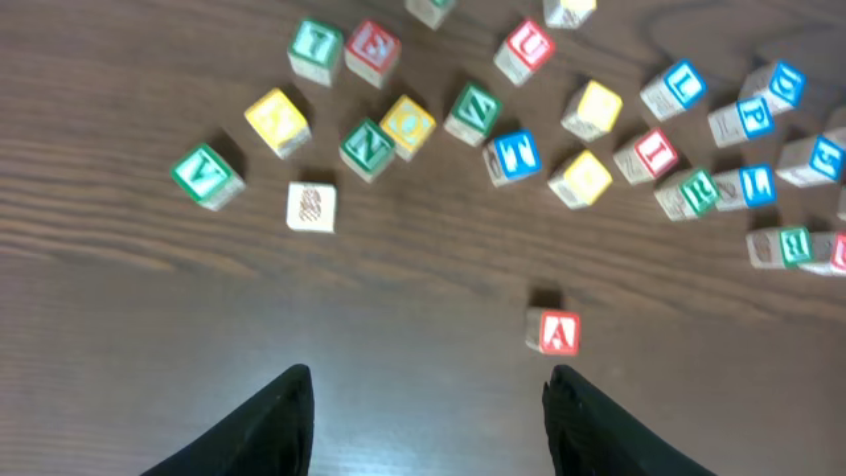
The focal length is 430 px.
Is the cube at 204,173's width bigger than 0.06 m?
a: Yes b: No
b
